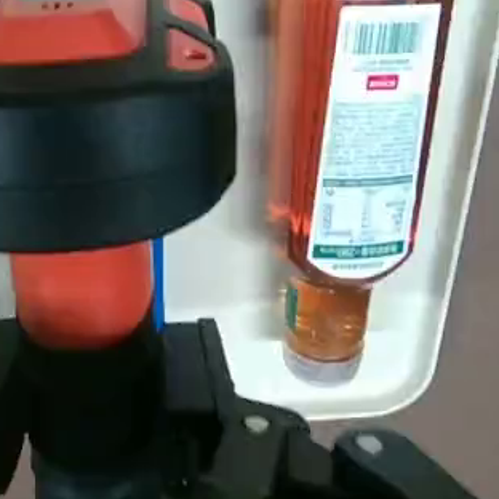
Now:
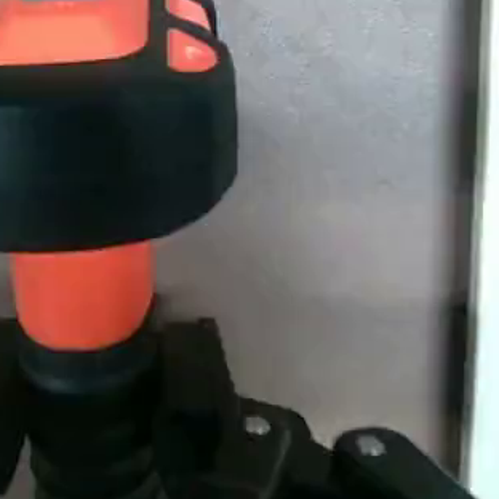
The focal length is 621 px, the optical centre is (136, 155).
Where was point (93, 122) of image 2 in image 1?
moved
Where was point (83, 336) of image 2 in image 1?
moved
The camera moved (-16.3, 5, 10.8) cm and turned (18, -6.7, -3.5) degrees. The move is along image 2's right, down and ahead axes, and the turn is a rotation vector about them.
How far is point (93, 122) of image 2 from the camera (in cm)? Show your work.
In image 1: it moved, so can't triangulate
Depth ≈ 8.5 cm
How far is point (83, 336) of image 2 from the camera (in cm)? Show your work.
In image 1: it moved, so can't triangulate
Depth ≈ 11.3 cm
